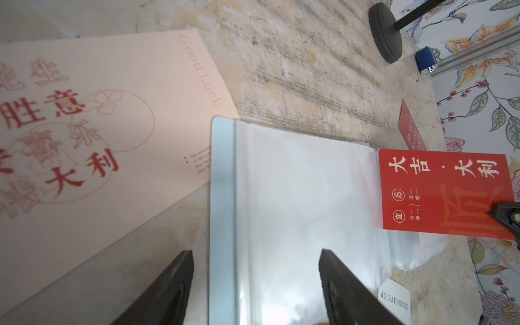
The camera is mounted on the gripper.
To bring the tool in line with the pale pink card @ [111, 105], nudge it left.
For the fingertips to be even with the pale pink card @ [111, 105], the arm must advance 33 mm.
On the wrist cam picture, the pale pink card @ [111, 105] is away from where the fingers aim, vertically, by 68 mm up.
